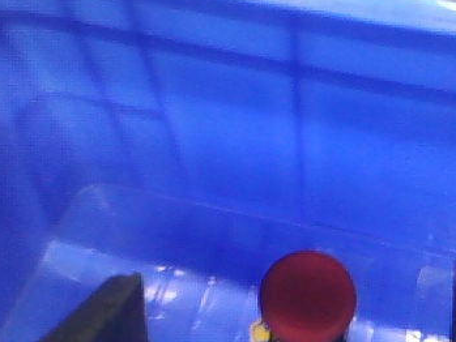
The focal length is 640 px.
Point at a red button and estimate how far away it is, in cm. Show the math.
Pixel: (307, 295)
Endpoints: (259, 300), (356, 300)
Apparent span = 356 - 259 = 97 px
Actual span ~ 3.6 cm
Depth = focal length * actual span / apparent span = 640 * 3.6 / 97 = 23.8 cm
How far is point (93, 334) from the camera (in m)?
0.090
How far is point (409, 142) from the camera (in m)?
0.253
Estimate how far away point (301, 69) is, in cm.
23.4
